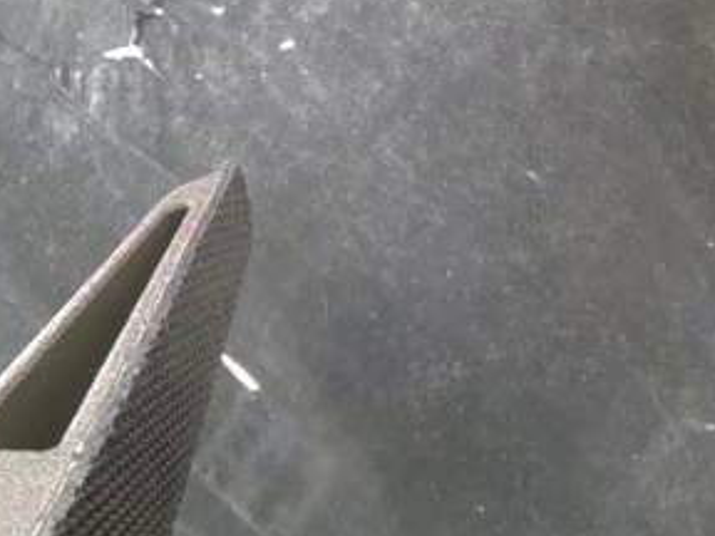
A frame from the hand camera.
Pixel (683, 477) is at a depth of 23.5 cm.
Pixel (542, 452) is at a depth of 25.7 cm.
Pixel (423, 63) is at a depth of 27.5 cm.
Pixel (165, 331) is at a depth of 10.5 cm.
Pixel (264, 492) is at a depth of 31.1 cm.
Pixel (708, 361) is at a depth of 23.0 cm.
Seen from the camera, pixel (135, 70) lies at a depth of 33.8 cm.
